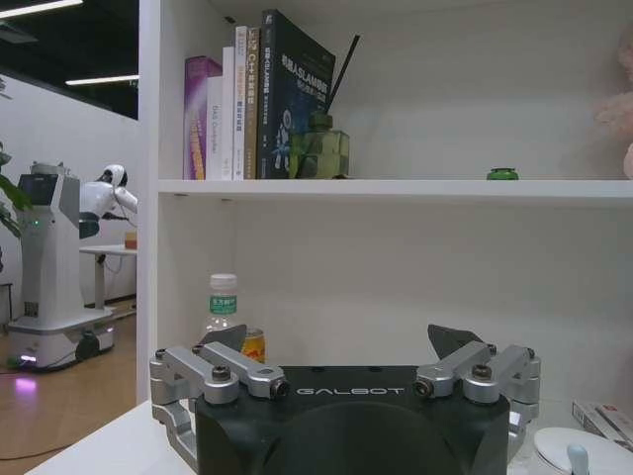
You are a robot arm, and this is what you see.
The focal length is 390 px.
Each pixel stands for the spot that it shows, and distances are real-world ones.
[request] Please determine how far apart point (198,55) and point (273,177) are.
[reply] 26.7 centimeters.
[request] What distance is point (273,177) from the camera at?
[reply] 60.3 centimeters.
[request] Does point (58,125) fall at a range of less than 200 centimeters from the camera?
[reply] Nope.
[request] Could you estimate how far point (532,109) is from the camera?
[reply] 64.6 centimeters.
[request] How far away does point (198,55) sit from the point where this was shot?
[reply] 66.7 centimeters.
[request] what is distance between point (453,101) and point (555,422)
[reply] 54.2 centimeters.
